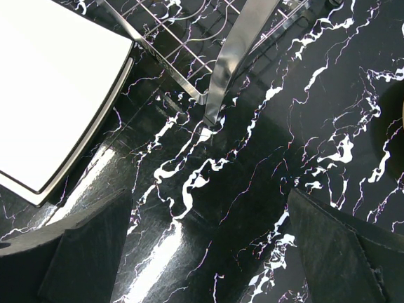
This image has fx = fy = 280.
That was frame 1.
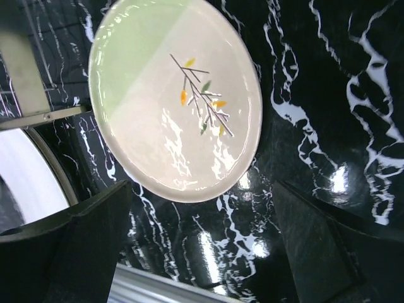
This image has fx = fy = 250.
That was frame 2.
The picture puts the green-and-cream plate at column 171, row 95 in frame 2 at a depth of 10 inches.
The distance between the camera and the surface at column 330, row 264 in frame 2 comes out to 3 inches.
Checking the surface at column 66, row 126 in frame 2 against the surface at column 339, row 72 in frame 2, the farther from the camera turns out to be the surface at column 66, row 126 in frame 2.
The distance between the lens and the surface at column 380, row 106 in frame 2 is 7 inches.
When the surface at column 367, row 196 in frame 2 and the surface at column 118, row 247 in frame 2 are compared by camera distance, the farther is the surface at column 367, row 196 in frame 2.
